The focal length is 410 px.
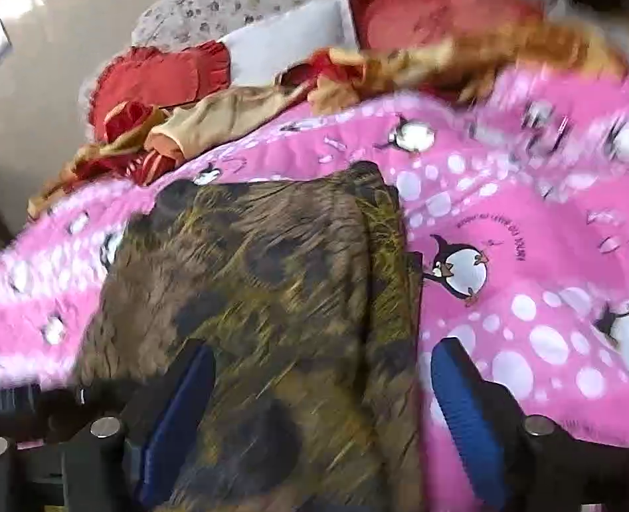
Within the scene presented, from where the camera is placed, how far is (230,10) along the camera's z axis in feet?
2.71

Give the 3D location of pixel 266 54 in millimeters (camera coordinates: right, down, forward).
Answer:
(-100, -408, 759)

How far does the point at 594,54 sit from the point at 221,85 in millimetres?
665

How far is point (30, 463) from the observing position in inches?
2.43

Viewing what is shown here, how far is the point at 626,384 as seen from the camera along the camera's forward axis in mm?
136

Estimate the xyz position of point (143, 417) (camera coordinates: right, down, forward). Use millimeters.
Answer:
(-36, 35, 77)

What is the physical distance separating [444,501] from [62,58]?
158.7 centimetres

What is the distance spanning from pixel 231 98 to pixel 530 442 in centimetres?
48.6

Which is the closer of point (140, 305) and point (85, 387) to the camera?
point (85, 387)

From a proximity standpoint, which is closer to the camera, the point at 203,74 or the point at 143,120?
the point at 143,120

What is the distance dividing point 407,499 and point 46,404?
6.42 inches

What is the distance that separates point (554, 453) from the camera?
6.7cm

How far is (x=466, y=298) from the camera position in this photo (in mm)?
204

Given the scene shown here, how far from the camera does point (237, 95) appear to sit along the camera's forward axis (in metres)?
0.48

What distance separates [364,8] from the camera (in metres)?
0.77

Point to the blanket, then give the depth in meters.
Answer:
(622, 298), 0.167 meters

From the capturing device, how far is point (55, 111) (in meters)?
1.25

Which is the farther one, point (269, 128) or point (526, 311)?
point (269, 128)
